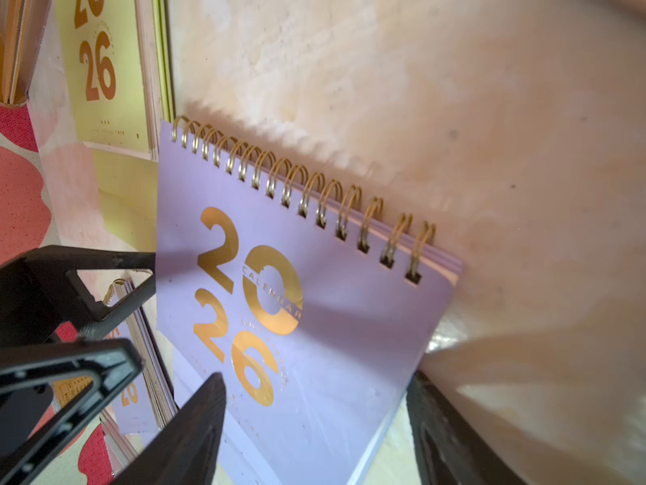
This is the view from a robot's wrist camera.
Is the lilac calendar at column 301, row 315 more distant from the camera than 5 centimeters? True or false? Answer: True.
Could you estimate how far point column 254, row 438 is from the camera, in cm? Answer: 15 centimeters.
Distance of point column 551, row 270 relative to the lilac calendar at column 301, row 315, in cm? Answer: 8 centimeters.
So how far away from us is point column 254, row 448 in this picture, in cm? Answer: 15 centimeters.
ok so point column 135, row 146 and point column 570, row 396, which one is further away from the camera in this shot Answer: Point column 135, row 146.
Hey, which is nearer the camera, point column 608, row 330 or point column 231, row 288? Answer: Point column 608, row 330.
